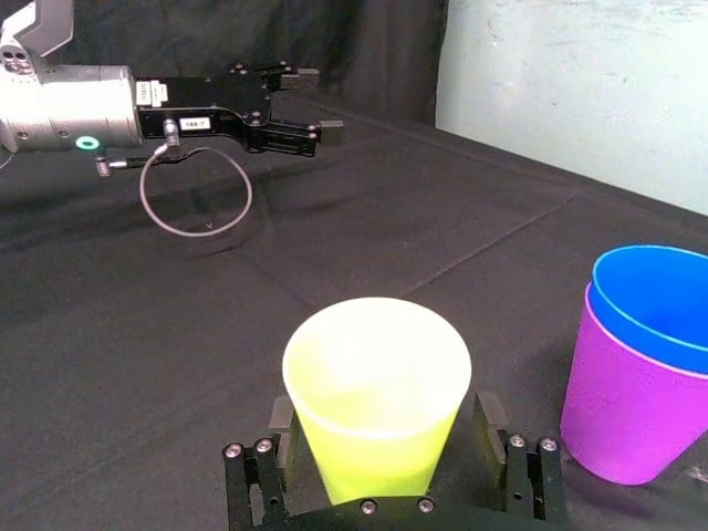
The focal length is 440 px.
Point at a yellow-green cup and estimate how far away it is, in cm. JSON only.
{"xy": [377, 370], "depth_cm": 18.0}
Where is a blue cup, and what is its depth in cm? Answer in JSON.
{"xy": [647, 288], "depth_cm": 19.3}
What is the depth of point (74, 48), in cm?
62.3
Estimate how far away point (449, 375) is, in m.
0.16
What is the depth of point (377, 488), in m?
0.16
